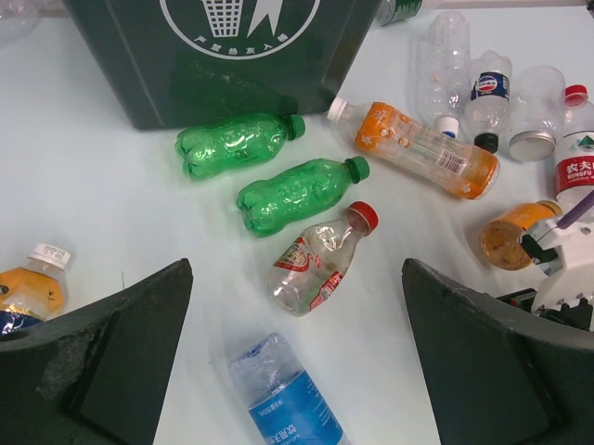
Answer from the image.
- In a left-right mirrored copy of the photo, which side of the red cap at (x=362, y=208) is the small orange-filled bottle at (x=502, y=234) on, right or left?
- left
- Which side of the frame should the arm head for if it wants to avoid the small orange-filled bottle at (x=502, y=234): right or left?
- left
